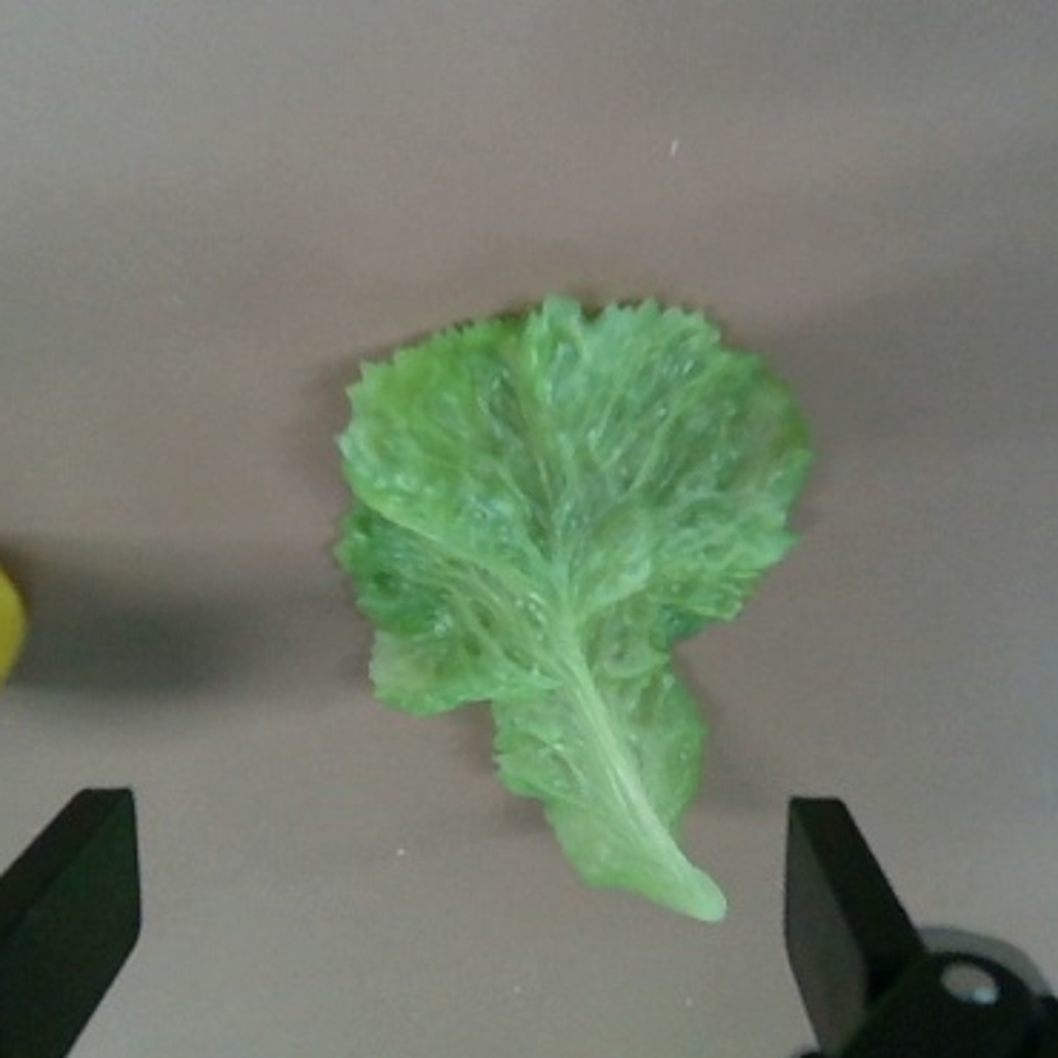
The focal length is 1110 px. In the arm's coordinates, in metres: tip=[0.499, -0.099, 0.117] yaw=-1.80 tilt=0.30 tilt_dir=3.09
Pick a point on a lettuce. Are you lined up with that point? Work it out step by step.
Lettuce: at (573, 478)
Going straight down, the gripper lands at: (467, 509)
Offset right in the picture ≈ 0.025 m
Offset up in the picture ≈ 0.004 m
Picture right, in the arm's axes = (cos(yaw), sin(yaw)) = (cos(-1.80), sin(-1.80)) = (-0.227, -0.974)
Picture up, in the arm's axes = (-sin(yaw), cos(yaw)) = (0.974, -0.227)
Move = offset right * picture right + offset up * picture up = 0.025 * (-0.227, -0.974) + 0.004 * (0.974, -0.227) = (-0.002, -0.025) m
New position = tip + move = (0.499, -0.099) + (-0.002, -0.025) = (0.497, -0.124) m
Length of the move = sqrt((-0.002)^2 + (-0.025)^2) = 0.025 m
Lined up (within 0.02 m)? 0.025 >= 0.02, so no
